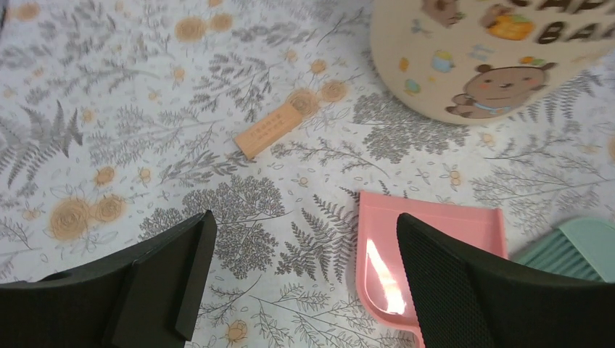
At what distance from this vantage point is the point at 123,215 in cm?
32.7

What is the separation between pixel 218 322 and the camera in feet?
0.970

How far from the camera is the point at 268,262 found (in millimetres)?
311

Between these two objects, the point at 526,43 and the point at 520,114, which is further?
the point at 520,114

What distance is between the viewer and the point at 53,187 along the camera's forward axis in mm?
338

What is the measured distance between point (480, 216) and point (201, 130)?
317mm

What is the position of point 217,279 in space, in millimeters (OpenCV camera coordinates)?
(-90, 101, 307)

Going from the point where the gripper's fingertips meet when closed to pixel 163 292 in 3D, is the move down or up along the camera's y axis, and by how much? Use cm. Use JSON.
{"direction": "down", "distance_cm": 1.7}

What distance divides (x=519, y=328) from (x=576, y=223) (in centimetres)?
34.3

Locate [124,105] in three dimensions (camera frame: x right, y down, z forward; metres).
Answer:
(-0.219, -0.085, 0.367)

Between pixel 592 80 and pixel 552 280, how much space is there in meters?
0.435

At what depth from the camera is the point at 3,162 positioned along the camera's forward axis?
1.141ft

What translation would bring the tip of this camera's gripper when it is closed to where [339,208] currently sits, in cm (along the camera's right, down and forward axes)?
(3.4, 1.4, 17.7)

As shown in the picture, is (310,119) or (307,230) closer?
(307,230)

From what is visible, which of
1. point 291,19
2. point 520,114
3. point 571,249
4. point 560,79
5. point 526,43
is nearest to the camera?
point 526,43

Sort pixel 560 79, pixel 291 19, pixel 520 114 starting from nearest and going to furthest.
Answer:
pixel 560 79 → pixel 520 114 → pixel 291 19

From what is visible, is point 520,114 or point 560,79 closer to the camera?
point 560,79

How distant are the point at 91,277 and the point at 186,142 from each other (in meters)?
0.301

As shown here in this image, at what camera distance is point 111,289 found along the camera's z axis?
0.071 meters

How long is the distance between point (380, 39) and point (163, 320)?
0.989 ft

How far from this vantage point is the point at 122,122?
0.360m

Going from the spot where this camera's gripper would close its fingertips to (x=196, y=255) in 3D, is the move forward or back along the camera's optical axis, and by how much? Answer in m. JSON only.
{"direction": "back", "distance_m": 0.025}

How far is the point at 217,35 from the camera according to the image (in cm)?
39.5

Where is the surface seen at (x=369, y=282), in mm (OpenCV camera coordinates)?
(59, 102, 303)

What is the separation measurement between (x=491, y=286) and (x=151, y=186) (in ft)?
1.118

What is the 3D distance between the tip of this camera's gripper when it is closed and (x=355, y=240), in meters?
0.180

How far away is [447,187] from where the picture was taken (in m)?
0.331
